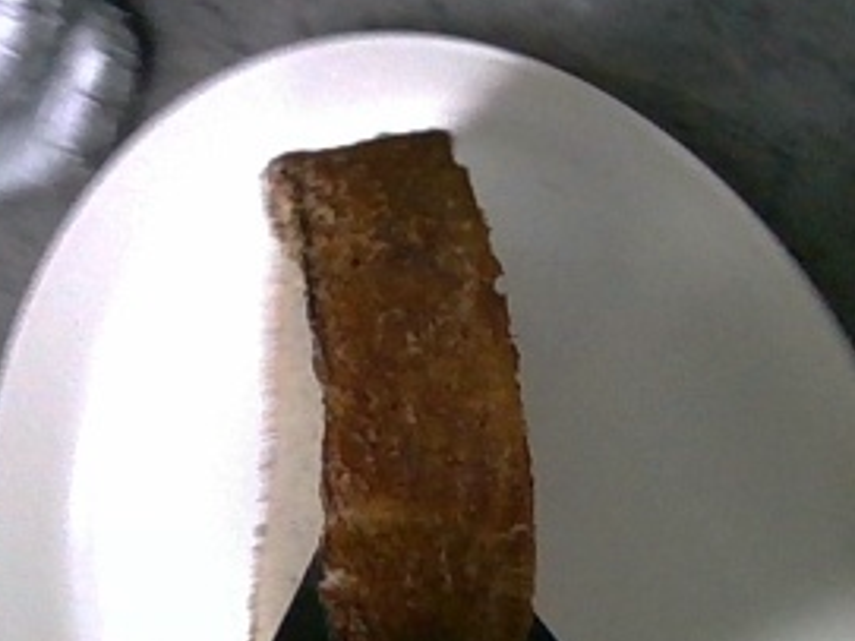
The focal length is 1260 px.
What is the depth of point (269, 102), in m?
0.224
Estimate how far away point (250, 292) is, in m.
0.238
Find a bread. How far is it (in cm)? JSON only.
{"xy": [427, 544], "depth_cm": 7.8}
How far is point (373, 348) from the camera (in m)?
0.083
